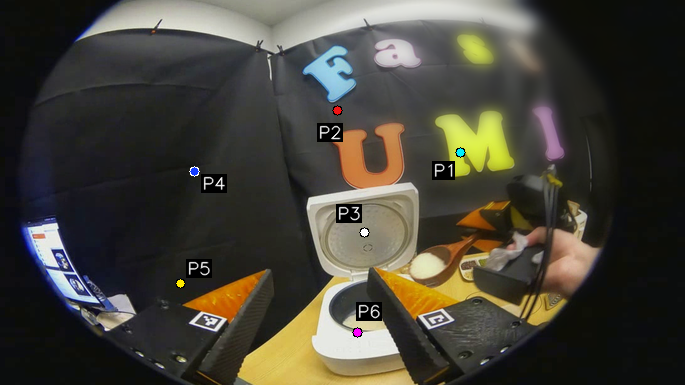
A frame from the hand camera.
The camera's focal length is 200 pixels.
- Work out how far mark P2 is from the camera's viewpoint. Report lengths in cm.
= 84.1
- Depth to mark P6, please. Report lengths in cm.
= 28.5
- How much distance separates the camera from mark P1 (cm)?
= 70.0
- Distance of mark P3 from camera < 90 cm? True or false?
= True.
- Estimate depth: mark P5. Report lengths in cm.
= 47.8
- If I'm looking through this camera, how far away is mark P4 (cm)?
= 57.6
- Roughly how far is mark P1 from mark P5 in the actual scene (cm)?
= 122.5
